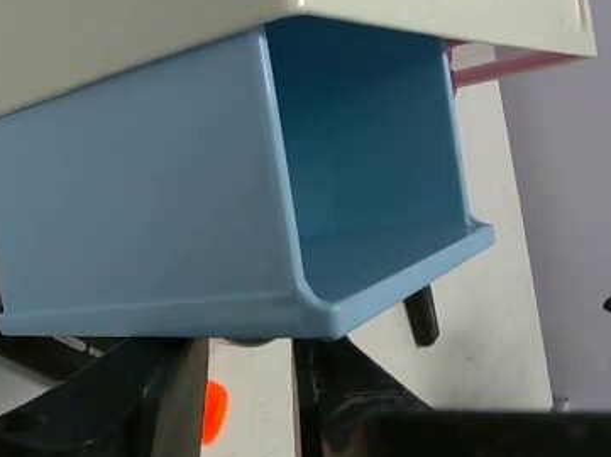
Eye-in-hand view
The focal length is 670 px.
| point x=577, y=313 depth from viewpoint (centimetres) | 79 |
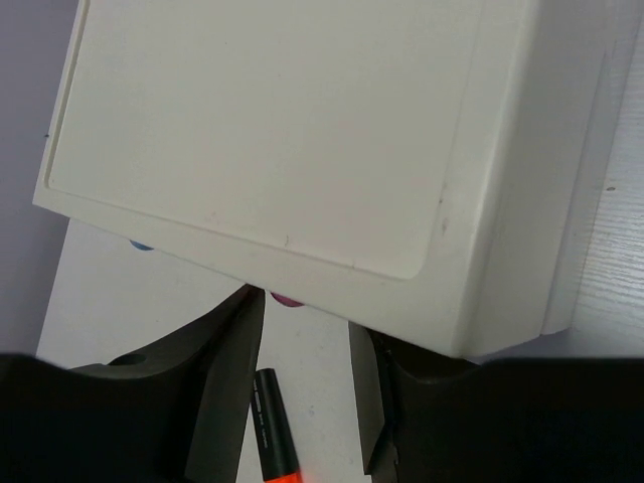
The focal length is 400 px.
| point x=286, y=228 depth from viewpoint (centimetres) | 9 |
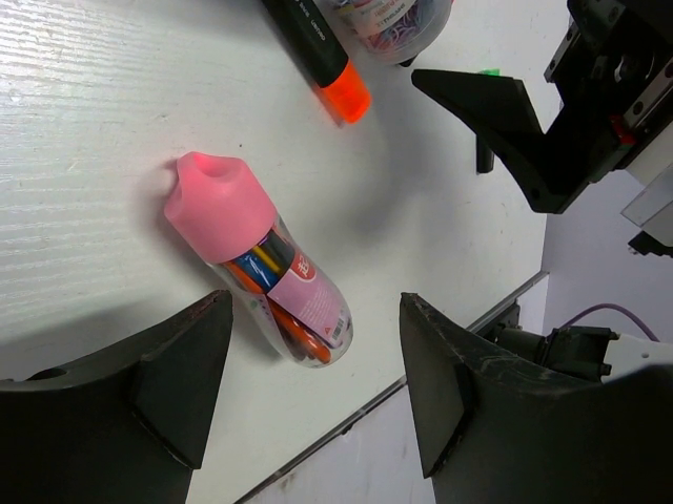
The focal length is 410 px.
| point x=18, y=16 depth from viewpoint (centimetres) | 14 |
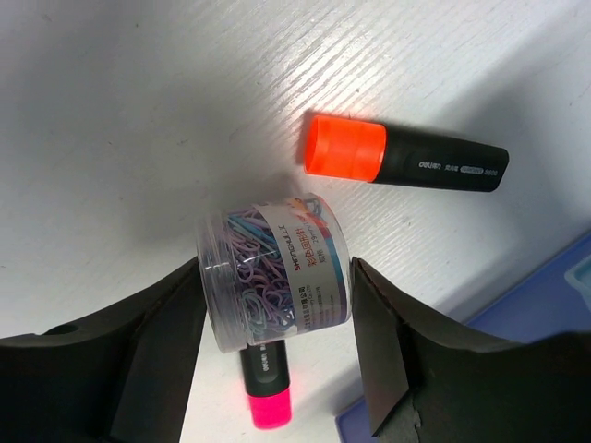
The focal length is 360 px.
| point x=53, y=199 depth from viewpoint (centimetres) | 16 |
